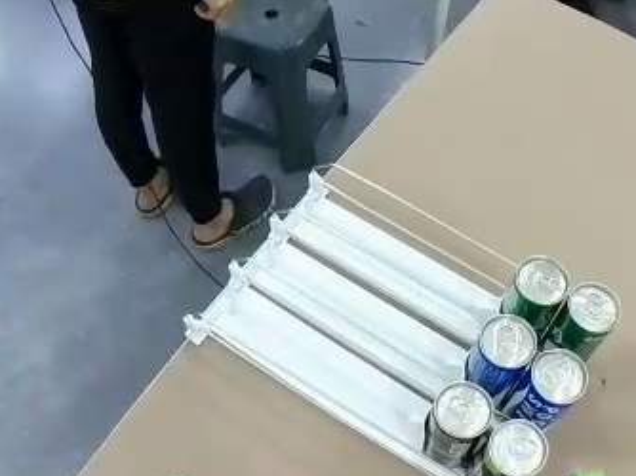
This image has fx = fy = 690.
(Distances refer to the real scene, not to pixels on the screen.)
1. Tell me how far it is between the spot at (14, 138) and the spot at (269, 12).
96 cm
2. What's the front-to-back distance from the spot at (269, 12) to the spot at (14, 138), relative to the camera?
35 cm
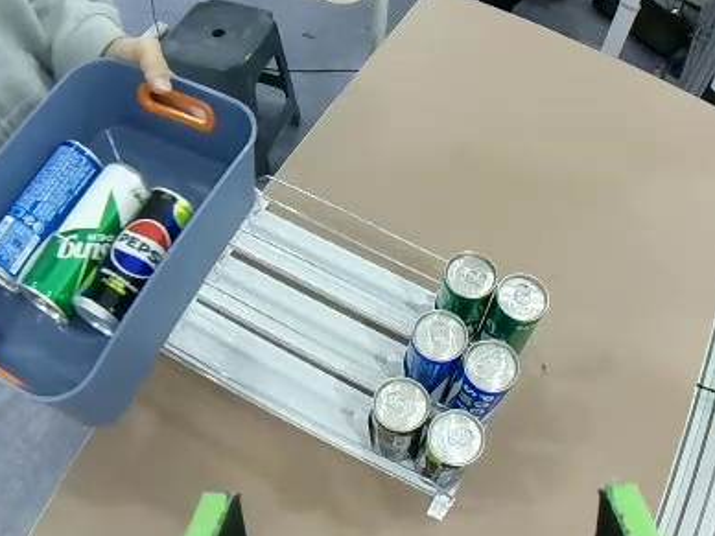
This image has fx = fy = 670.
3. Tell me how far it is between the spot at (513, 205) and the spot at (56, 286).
57 cm
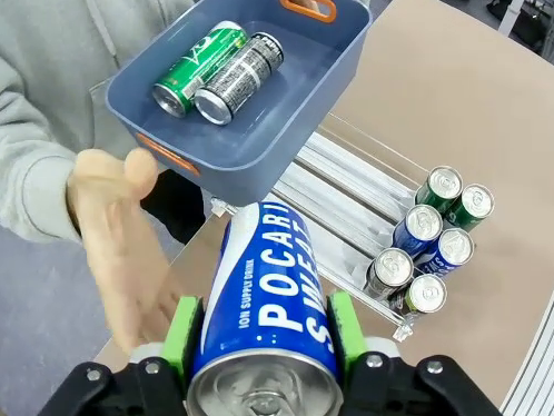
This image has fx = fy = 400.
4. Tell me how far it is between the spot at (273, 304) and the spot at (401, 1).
98 cm
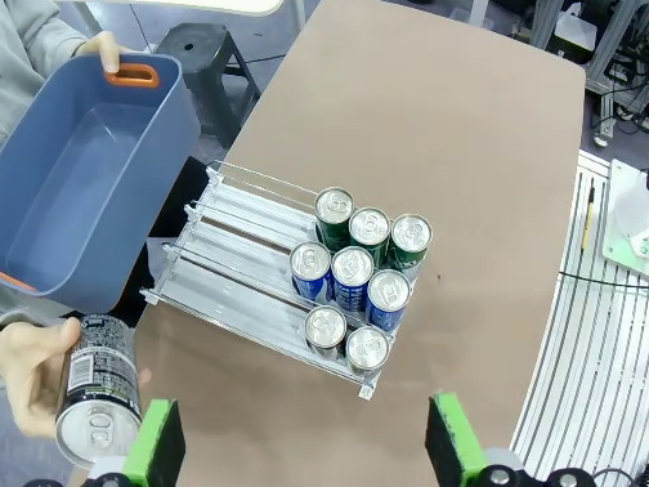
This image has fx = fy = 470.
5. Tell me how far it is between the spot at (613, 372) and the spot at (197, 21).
235 cm
